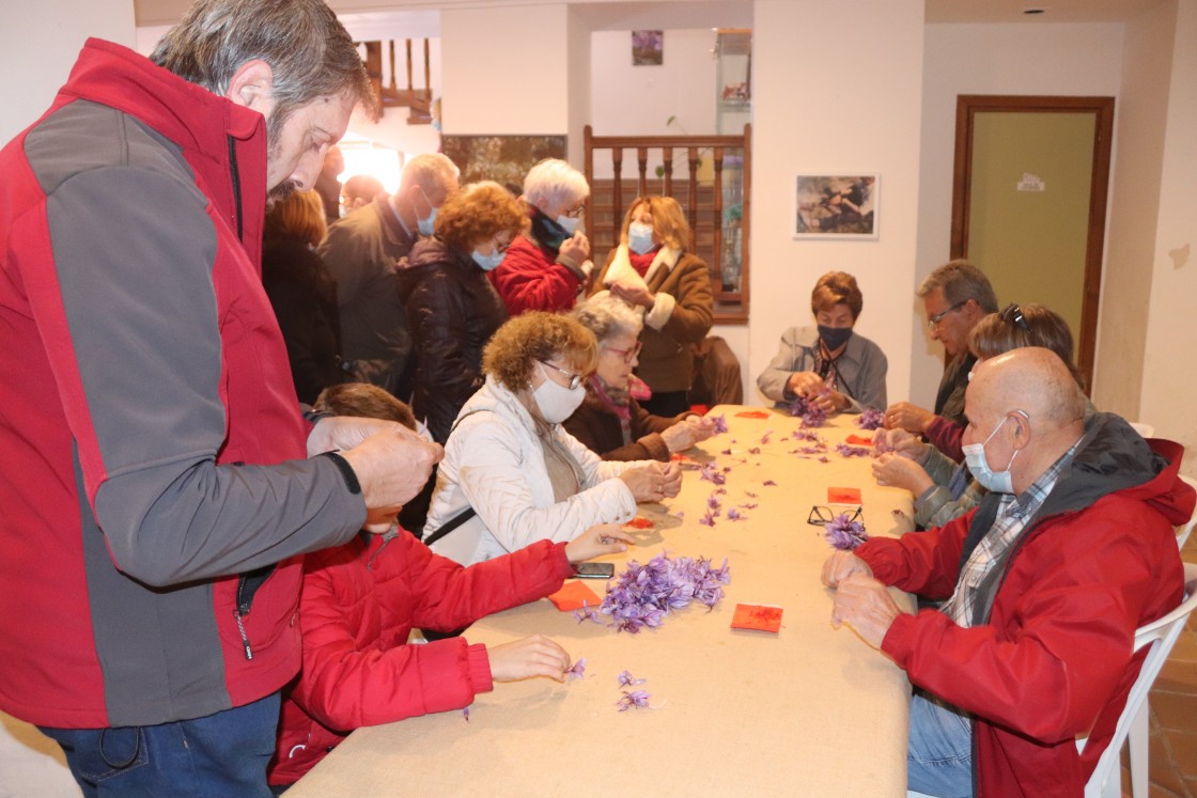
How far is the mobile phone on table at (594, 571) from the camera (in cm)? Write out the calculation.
Opposite edges: (575, 570), (614, 571)
True size: about 9.2 cm
Apparent size = sqrt((614 - 575)^2 + (571 - 570)^2) = 39 px
Focal length: about 980 px
Distance = focal length * true size / apparent size = 980 * 9.2 / 39 = 231.2 cm
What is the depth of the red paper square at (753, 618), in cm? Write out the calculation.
Opposite edges: (733, 615), (781, 620)
True size: about 9.9 cm
Apparent size = sqrt((781 - 733)^2 + (620 - 615)^2) = 48 px
Distance = focal length * true size / apparent size = 980 * 9.9 / 48 = 202.1 cm
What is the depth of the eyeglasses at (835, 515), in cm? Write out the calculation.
Opposite edges: (806, 519), (863, 517)
True size: about 16.2 cm
Apparent size = sqrt((863 - 806)^2 + (519 - 517)^2) = 57 px
Distance = focal length * true size / apparent size = 980 * 16.2 / 57 = 278.5 cm
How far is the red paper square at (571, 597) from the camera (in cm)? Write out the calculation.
Opposite edges: (548, 599), (601, 599)
True size: about 11.5 cm
Apparent size = 601 - 548 = 53 px
Distance = focal length * true size / apparent size = 980 * 11.5 / 53 = 212.6 cm
